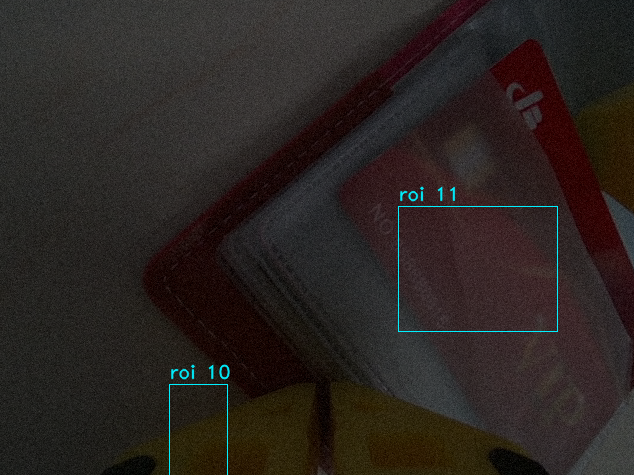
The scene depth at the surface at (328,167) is 79 mm.
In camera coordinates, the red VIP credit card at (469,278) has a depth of 89 mm.
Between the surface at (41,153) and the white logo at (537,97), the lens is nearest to the surface at (41,153).
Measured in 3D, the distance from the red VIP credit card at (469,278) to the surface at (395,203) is 22 mm.
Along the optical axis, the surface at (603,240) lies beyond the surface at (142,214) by 24 mm.
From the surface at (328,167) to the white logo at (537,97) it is 46 mm.
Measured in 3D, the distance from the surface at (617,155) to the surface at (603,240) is 18 mm.
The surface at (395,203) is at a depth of 81 mm.
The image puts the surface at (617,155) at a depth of 98 mm.
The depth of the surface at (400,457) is 72 mm.
